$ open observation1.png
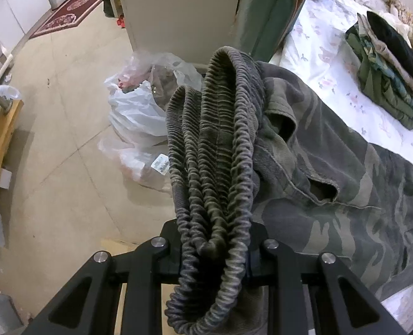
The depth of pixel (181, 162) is 4 in.
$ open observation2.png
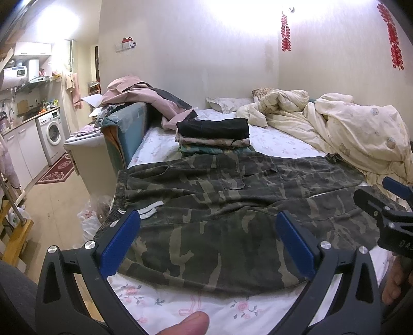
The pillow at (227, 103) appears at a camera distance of 58 in.
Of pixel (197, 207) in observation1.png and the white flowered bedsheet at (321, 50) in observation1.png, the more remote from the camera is the white flowered bedsheet at (321, 50) in observation1.png.
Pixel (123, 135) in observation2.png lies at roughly 19 in from the camera.
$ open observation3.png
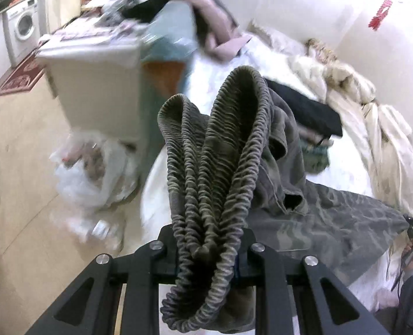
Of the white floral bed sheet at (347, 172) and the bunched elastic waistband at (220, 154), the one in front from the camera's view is the bunched elastic waistband.
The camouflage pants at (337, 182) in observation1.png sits 7 in from the camera.
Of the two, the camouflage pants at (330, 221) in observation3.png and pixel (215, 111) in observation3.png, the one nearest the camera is pixel (215, 111) in observation3.png.
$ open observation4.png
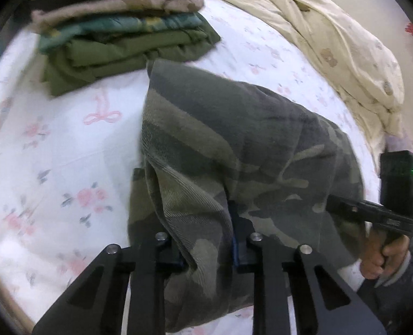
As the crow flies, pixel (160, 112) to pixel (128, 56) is 6 in.
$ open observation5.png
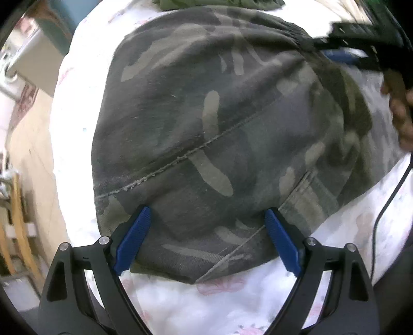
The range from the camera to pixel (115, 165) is 4 in.
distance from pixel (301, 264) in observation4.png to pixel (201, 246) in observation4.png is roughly 2 in
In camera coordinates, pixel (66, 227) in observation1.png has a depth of 24 in.
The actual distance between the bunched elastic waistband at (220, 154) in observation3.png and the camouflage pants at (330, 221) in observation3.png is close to 10 in.
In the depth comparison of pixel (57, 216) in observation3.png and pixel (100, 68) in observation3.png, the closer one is pixel (100, 68) in observation3.png.
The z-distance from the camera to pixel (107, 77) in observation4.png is 7 in.
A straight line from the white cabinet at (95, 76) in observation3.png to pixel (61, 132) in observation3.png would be 25 in long.
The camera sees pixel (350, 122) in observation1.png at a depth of 10 in.
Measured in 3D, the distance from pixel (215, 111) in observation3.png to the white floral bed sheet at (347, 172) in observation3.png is 28 in.
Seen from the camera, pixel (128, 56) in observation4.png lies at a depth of 7 in.
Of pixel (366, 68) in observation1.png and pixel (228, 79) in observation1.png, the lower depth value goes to pixel (228, 79) in observation1.png.
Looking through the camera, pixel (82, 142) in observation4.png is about 6 in away.
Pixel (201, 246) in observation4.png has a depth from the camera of 3 in.
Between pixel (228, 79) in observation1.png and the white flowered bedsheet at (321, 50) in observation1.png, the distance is 13 in.
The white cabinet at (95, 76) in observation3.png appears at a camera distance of 15 in.
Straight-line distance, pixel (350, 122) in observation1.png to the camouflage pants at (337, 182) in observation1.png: 6 in.
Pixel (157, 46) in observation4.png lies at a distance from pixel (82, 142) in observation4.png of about 7 in.
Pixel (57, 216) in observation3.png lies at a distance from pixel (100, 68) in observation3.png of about 22 in.
